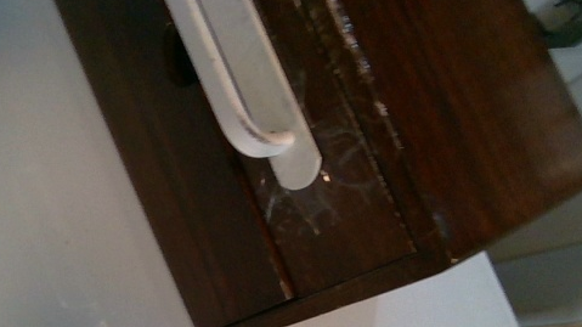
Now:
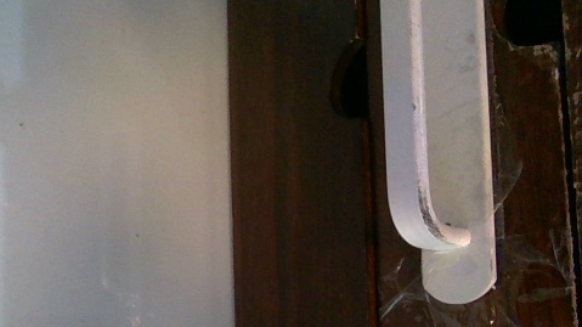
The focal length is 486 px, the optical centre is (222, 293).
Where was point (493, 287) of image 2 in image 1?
[322, 163]
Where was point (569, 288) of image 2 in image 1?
[360, 142]
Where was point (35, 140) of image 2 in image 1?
out of view
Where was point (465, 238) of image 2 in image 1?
[289, 137]
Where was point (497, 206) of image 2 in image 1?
[301, 106]
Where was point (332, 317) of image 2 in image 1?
[236, 239]
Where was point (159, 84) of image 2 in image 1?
[37, 116]
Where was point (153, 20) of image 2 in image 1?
[11, 66]
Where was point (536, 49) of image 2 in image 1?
out of view
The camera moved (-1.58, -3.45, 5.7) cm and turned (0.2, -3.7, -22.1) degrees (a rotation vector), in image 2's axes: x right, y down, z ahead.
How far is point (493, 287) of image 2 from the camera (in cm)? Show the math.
Match in image 1: (322, 163)
Lens distortion: small
Without the rotation = (322, 163) rotated by (-0.2, 3.7, 22.1) degrees = (397, 216)
Shift in x = 397 − 493 = -96 px
Pixels from centre = 397 − 222 = 175 px
Depth = (focal length × move right − pixels from centre × move ahead) ÷ shift = (486 × (-1.58) − 175 × 5.7) ÷ (-96) = (-767.88 − 997.5) ÷ (-96) = -1765.38 ÷ (-96) = 18.4 cm
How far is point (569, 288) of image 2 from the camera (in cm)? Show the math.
Match in image 1: (360, 142)
Lens distortion: small
Without the rotation = (360, 142) rotated by (-0.2, 3.7, 22.1) degrees = (442, 211)
Shift in x = 442 − 569 = -127 px
Pixels from centre = 442 − 222 = 220 px
Depth = (focal length × move right − pixels from centre × move ahead) ÷ shift = (486 × (-1.58) − 220 × 5.7) ÷ (-127) = (-767.88 − 1254) ÷ (-127) = -2021.88 ÷ (-127) = 15.9 cm
